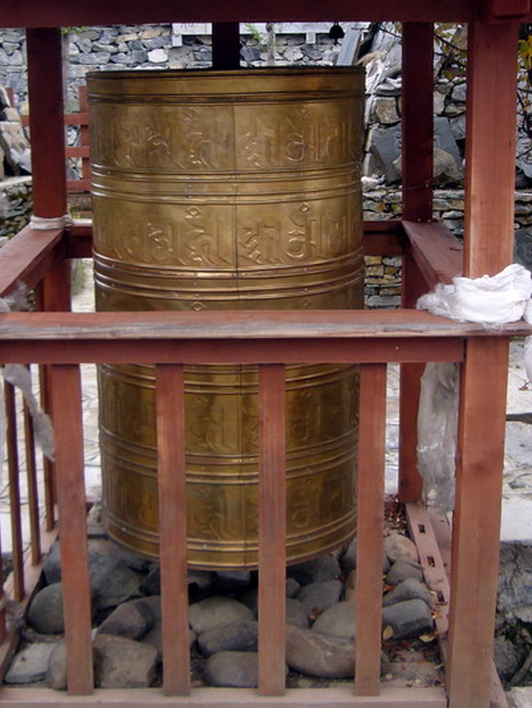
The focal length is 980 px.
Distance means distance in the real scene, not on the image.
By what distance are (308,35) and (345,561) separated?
559 inches

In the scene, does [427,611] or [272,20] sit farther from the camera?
[427,611]

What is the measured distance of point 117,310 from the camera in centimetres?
357

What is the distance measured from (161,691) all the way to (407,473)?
181 cm

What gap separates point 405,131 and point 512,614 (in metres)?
2.03

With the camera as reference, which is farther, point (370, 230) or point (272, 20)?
point (370, 230)

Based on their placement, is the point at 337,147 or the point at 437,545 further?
the point at 437,545

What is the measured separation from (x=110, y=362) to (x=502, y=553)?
6.01 ft

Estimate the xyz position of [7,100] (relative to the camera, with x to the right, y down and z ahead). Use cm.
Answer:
(-334, -328, 1237)

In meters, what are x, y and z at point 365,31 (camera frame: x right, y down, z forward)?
(1.08, -3.49, 10.42)

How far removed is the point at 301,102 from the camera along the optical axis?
3279 mm

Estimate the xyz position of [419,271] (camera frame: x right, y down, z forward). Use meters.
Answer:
(0.64, -0.35, 4.10)

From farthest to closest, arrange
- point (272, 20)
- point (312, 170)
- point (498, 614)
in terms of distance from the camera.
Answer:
point (498, 614) → point (312, 170) → point (272, 20)

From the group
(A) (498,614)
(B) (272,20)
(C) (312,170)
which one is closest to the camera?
(B) (272,20)

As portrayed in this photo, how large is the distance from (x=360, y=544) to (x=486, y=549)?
15.7 inches

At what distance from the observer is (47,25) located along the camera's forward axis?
2812 millimetres

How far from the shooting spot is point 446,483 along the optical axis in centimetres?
353

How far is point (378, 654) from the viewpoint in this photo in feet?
10.7

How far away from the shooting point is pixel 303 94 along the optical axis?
327cm

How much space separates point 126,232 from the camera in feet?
11.3

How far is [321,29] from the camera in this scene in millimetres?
17103

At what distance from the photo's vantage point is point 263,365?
302cm

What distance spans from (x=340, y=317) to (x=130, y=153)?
0.97 meters
